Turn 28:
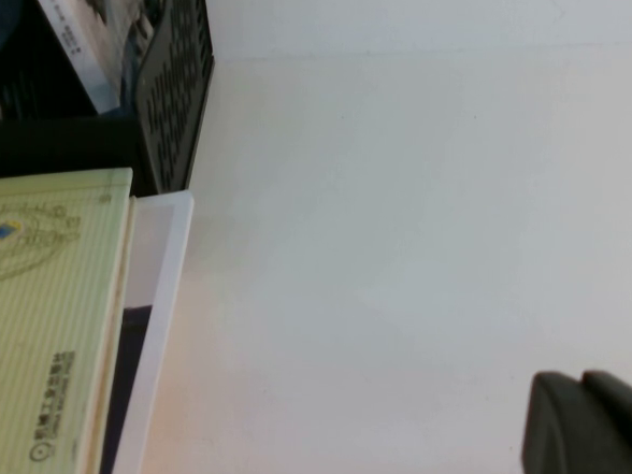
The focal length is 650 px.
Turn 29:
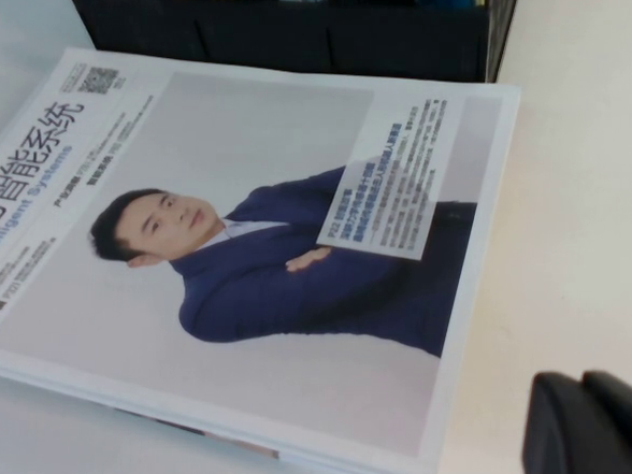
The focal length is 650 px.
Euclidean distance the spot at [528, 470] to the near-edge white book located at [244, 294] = 7.7 in
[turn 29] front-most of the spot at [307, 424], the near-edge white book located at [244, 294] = the spot at [307, 424]
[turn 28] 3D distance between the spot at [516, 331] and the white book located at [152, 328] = 7.1 in
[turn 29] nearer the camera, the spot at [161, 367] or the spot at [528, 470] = the spot at [528, 470]
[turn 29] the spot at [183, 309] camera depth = 11.8 in
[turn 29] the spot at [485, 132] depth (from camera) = 13.3 in
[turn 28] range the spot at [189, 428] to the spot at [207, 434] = 0.3 in
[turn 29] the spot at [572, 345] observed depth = 12.3 in
